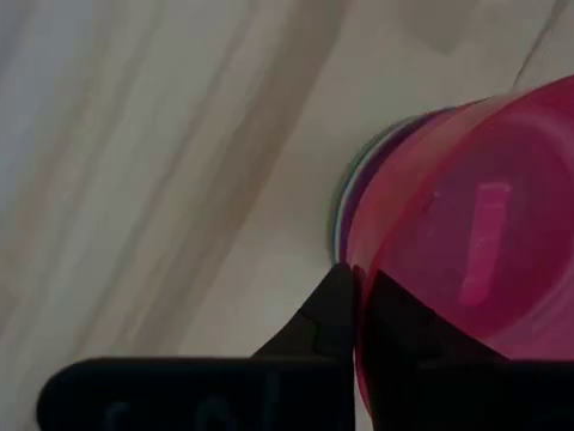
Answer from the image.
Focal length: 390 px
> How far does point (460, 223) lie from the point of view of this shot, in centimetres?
~13 centimetres
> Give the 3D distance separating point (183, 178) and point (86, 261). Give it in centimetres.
~7 centimetres
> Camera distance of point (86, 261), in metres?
~0.22 metres
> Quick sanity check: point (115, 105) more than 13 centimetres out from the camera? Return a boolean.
true
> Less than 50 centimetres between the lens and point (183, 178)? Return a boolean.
true
